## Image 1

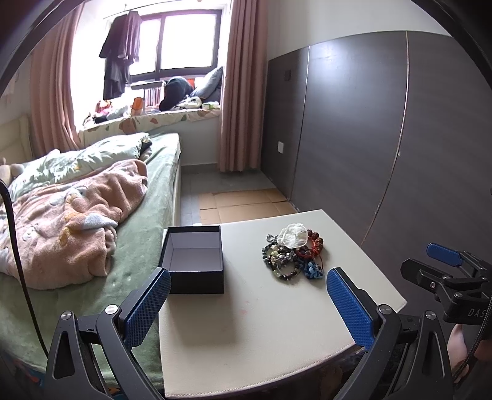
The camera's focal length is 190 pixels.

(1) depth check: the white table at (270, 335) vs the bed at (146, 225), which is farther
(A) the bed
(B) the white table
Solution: A
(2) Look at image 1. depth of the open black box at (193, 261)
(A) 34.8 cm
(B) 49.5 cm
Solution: A
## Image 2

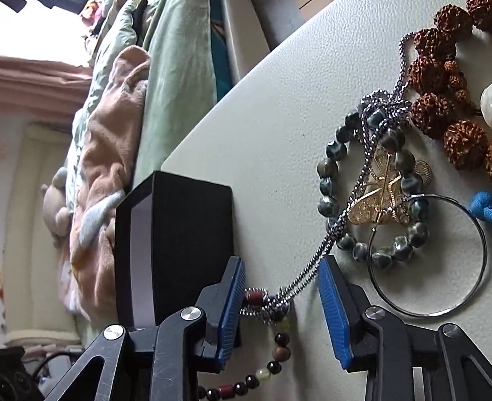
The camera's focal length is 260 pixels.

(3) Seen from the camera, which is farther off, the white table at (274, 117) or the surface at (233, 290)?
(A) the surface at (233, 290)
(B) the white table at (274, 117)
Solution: B
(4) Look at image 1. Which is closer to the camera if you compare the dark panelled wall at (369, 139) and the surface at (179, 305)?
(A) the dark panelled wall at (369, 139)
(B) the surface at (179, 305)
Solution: B
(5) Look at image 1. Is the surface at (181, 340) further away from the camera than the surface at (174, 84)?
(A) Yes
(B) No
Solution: B
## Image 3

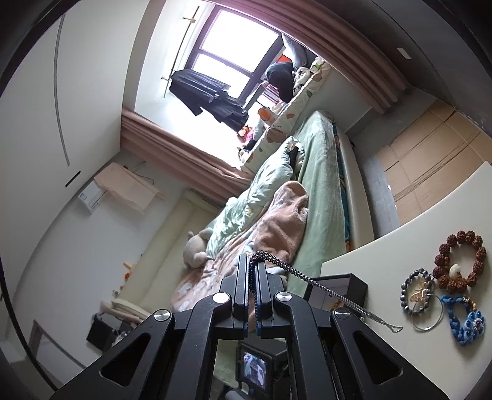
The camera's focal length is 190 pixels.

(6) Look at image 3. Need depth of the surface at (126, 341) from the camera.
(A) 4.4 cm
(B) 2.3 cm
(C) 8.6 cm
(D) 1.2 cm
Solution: A
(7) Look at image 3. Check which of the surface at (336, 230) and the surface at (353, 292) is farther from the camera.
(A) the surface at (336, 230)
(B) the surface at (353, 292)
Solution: A
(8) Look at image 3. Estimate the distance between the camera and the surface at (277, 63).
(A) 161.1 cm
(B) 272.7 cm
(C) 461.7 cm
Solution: A
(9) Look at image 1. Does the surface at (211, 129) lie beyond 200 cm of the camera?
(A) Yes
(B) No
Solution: B
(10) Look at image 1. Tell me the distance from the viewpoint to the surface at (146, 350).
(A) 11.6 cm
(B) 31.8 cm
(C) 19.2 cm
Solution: C
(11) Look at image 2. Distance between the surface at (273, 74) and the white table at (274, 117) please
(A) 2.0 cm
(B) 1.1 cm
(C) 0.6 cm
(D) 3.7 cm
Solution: D
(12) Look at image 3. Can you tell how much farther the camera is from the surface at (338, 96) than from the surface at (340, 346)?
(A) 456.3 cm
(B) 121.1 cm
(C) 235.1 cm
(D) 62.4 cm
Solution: B
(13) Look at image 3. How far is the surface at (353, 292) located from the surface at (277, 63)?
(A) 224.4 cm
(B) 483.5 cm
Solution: A
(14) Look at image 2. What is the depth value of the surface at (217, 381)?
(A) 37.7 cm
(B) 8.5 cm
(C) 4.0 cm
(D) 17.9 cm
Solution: D
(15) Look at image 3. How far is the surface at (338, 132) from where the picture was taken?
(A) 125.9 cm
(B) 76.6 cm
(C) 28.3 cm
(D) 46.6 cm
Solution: A
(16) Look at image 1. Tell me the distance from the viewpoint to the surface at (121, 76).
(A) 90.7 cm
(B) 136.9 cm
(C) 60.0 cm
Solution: B
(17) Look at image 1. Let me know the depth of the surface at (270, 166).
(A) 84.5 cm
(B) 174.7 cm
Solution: B
